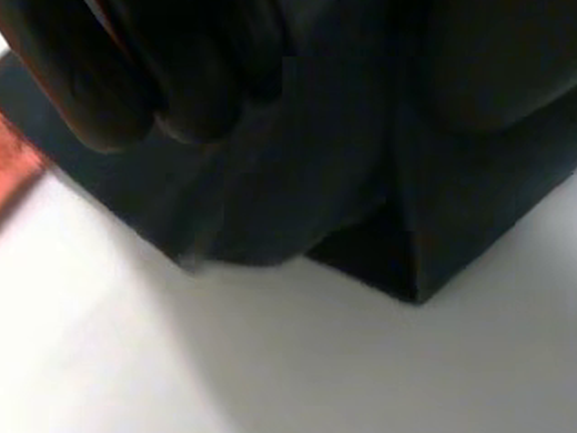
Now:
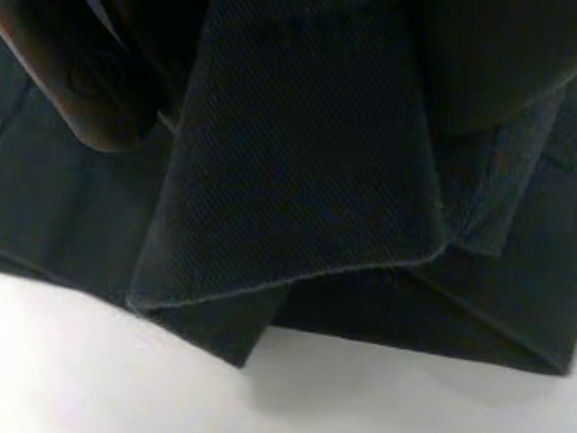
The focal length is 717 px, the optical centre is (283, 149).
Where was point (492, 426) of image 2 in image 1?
out of view
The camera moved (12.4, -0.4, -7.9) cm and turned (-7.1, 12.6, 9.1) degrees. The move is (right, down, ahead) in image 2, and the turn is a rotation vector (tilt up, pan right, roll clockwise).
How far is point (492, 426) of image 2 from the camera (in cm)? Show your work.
Match in image 1: out of view, so can't triangulate
Depth by eye ≈ 17.2 cm
